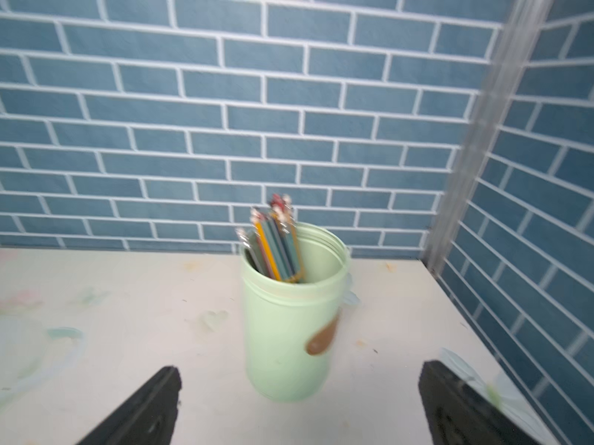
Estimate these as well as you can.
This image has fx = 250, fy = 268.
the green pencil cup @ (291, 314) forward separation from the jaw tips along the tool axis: 104 millimetres
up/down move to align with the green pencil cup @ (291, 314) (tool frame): 72 millimetres down
